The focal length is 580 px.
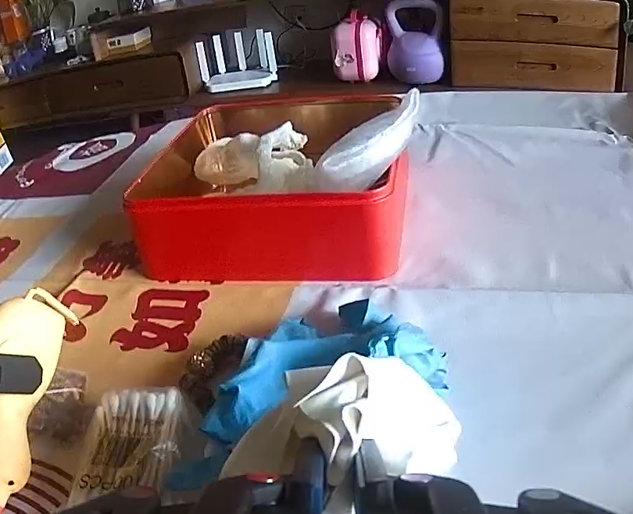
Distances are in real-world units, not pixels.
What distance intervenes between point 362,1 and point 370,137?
5.102ft

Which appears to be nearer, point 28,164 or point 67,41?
point 28,164

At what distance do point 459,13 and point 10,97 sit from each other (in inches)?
63.41

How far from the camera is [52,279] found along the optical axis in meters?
0.417

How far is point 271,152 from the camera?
0.394 m

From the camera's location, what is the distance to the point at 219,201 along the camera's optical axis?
35.2 cm

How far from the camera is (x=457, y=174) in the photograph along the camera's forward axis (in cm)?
47.3

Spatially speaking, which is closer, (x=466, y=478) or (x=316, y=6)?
(x=466, y=478)

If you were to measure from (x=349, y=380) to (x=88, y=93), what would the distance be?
6.598 feet

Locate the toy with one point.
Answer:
(13, 346)

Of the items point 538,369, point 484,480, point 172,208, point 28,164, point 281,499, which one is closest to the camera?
point 281,499

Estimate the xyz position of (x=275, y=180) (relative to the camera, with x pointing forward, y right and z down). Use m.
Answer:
(0.387, -0.027, -0.051)

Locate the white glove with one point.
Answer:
(375,399)

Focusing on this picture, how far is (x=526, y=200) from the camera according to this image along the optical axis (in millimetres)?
429

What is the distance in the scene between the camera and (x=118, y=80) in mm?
1827

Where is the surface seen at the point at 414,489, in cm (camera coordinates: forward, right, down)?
(9.4, 1.7, 4.0)

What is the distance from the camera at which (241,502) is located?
0.272 ft

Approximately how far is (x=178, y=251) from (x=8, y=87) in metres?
1.983

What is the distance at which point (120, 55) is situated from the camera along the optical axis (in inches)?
71.04
